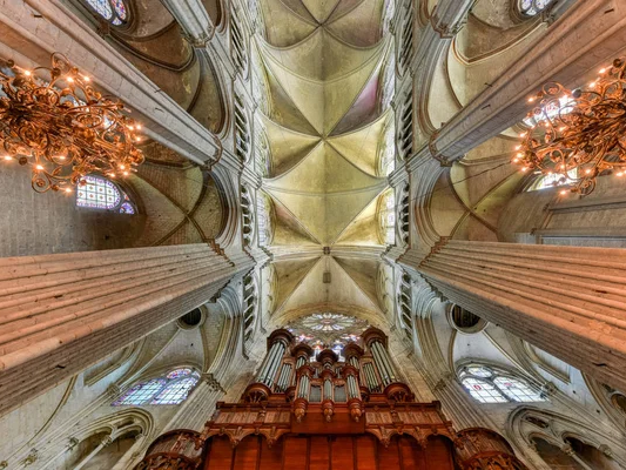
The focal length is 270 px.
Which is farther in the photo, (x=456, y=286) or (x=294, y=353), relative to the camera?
(x=294, y=353)

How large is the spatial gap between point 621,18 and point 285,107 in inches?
523

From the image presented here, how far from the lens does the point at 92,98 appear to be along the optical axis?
413 cm

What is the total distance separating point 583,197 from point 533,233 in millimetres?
1789

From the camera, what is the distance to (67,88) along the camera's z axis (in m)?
3.75

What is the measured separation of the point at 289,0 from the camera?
1252cm

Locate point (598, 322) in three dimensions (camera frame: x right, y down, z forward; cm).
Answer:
(344, 105, 307)

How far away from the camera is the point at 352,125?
14.8m

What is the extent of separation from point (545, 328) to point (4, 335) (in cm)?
677

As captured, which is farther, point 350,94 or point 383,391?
point 350,94

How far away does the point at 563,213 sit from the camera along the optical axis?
8240 millimetres

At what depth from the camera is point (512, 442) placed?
23.2 feet

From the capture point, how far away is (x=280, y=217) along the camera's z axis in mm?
16060

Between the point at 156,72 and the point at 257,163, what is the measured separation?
16.2 ft

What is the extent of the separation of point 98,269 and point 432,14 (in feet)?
33.5

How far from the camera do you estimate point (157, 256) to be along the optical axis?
6.19 meters

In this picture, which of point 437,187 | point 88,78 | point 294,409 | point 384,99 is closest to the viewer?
point 88,78

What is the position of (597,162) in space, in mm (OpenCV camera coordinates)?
(4249, -1078, 3804)

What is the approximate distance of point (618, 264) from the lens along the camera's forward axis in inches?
135

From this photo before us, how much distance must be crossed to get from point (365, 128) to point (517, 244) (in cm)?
1018

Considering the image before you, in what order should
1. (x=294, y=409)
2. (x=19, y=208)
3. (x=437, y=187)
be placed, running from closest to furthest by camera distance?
(x=294, y=409)
(x=19, y=208)
(x=437, y=187)

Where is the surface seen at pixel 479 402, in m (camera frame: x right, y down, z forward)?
(5.50, 5.49, 8.53)

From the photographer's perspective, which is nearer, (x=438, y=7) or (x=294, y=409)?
(x=294, y=409)
